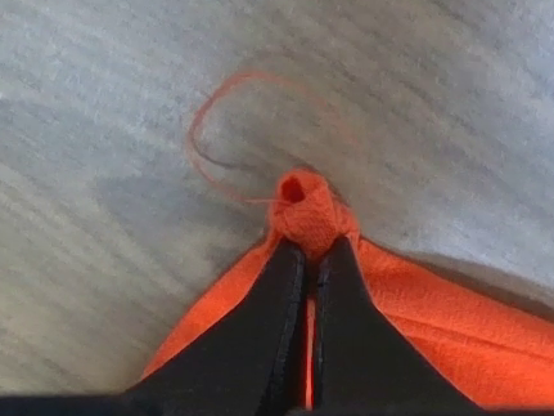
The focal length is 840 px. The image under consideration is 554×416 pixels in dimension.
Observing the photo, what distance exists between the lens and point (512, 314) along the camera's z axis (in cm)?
16.2

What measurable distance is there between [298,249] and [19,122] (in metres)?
0.056

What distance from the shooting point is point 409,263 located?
159 millimetres

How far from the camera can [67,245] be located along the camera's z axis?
162mm

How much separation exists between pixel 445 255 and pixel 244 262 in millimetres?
38

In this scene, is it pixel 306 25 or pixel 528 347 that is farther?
pixel 528 347

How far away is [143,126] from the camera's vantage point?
0.151 metres

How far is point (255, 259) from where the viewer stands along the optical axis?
16.0 centimetres

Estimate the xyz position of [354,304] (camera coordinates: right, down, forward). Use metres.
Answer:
(0.010, 0.012, 0.107)

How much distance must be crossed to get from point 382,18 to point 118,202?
2.32 inches

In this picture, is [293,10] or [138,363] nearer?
[293,10]

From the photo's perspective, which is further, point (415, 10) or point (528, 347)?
point (528, 347)

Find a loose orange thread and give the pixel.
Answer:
(196, 133)

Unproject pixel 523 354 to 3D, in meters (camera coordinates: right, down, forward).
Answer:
(0.049, 0.029, 0.163)

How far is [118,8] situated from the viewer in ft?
0.467

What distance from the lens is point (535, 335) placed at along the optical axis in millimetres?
162

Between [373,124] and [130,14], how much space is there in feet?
0.150

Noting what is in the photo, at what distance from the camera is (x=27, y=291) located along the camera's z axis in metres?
0.167
